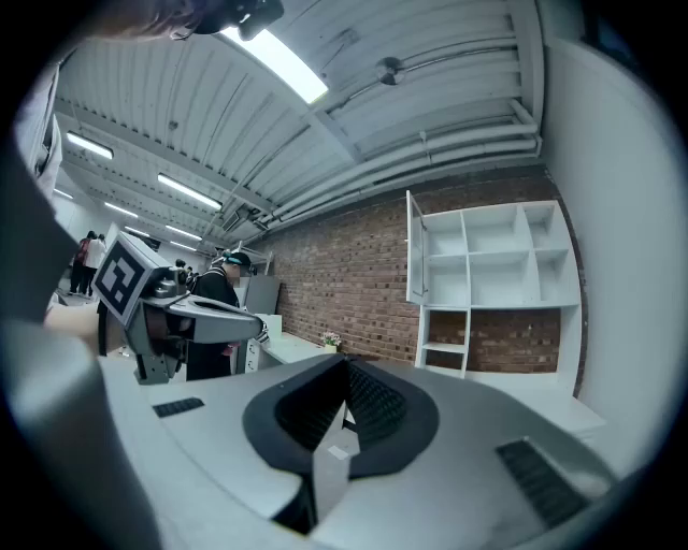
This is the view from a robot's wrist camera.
what is distance of the point at column 295, row 326 to the camera
A rough figure will do. Say it as you would aloud.
seven feet

what is distance of the point at column 273, row 269 to the camera
A rough figure will do. Say it as you would aloud.
nine feet

what is distance of the point at column 224, row 204 to the camera
A rough figure will do. Say it as you would aloud.
nine feet

